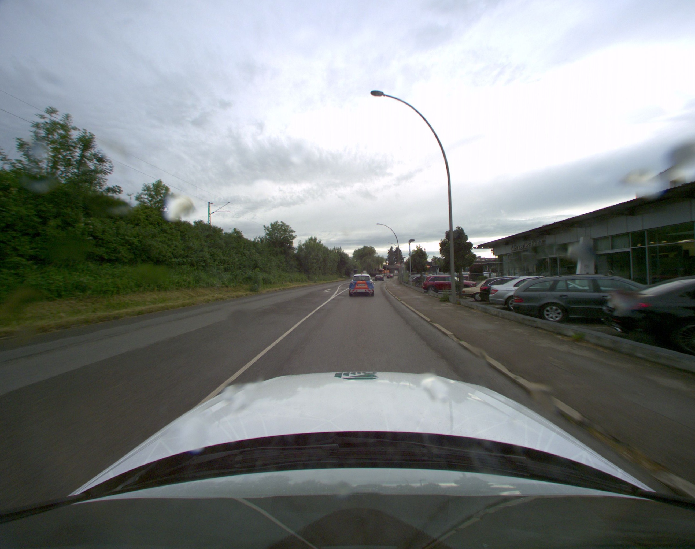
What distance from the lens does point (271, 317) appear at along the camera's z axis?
8889mm

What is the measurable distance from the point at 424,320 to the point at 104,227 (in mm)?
14740

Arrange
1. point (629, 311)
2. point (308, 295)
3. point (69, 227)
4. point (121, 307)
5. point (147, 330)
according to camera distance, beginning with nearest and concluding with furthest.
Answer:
point (629, 311)
point (147, 330)
point (121, 307)
point (69, 227)
point (308, 295)

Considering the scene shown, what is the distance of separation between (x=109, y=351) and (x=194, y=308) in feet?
22.5

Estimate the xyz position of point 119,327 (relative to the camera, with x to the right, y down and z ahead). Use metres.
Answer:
(-6.68, 1.54, 7.47)

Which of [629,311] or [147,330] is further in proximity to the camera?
[147,330]

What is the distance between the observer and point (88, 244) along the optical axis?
447 inches

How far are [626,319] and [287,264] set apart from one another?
36084mm

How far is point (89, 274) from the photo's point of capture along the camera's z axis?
10.7 m

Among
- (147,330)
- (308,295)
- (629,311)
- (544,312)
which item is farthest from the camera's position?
(308,295)

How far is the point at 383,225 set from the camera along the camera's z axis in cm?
4415

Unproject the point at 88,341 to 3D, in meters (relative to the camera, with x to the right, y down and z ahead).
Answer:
(-5.98, 1.53, 5.90)

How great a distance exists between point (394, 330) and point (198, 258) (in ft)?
53.7

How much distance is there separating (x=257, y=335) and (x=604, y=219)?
2312 cm

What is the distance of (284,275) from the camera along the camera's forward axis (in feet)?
111

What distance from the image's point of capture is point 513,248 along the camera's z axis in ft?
95.2

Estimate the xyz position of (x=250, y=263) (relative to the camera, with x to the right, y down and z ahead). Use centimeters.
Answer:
(-1011, -93, 2575)

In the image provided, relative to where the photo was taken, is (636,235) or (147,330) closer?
(147,330)

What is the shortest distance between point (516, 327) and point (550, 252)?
21.8m

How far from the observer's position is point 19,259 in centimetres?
837

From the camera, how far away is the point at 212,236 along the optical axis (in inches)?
881

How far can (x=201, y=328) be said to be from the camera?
7221 millimetres

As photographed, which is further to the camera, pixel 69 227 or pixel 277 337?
pixel 69 227
